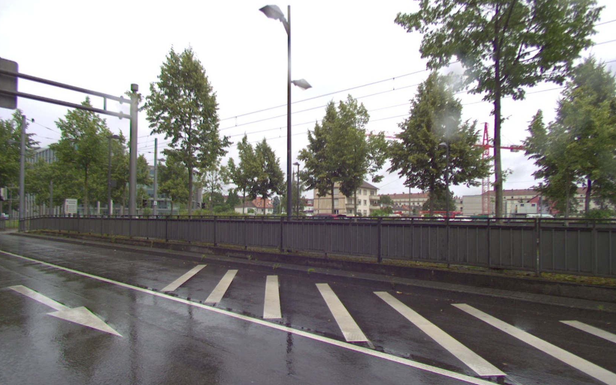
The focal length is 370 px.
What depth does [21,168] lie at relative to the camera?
27647 mm

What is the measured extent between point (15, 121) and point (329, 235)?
36376 mm

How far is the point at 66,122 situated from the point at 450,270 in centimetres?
1957

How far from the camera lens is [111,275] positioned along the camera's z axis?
1563 centimetres

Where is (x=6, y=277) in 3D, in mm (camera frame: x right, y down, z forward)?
(-7192, 1970, 8513)

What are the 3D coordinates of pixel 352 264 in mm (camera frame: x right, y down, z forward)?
(973, 1548, 8266)

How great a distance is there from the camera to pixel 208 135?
1385 centimetres

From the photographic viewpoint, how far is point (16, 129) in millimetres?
31883

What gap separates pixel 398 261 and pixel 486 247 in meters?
1.65

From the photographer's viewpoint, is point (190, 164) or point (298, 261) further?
point (190, 164)

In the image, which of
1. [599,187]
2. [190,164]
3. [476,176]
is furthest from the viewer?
[476,176]

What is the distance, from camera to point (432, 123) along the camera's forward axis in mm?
28838

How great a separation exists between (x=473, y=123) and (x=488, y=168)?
383 centimetres

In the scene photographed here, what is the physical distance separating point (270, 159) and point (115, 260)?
2818cm

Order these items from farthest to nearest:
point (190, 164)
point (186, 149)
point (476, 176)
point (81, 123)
point (476, 176) > point (81, 123) > point (186, 149) > point (190, 164)

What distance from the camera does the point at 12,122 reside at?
3115 centimetres

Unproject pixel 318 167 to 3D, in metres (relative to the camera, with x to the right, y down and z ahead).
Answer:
(1.00, -2.43, 37.47)

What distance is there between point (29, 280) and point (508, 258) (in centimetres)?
978

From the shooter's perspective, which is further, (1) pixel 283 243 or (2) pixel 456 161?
(2) pixel 456 161

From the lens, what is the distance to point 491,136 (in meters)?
7.30

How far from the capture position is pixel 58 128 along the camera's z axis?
61.5 feet

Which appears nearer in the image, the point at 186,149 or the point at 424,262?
the point at 424,262

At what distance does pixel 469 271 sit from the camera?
279 inches
